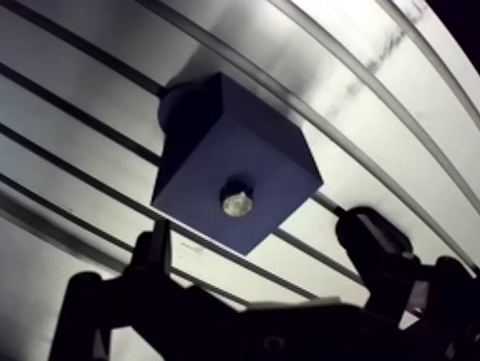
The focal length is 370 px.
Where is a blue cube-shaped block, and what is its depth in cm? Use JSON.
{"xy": [233, 140], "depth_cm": 19.5}
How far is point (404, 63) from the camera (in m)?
0.227
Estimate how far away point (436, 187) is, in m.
0.287
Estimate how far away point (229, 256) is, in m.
0.347
